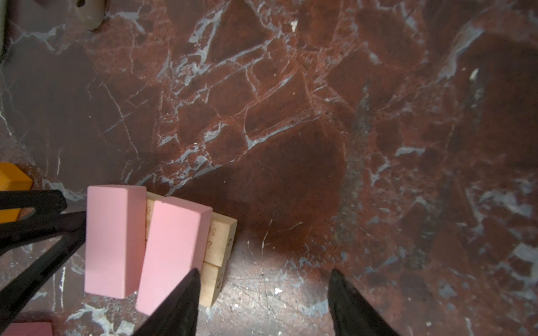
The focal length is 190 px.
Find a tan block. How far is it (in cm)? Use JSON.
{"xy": [211, 275], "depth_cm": 11.4}
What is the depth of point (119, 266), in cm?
11.2
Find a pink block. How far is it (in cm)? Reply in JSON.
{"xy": [180, 218], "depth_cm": 10.3}
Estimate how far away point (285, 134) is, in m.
0.121
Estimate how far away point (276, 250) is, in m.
0.121
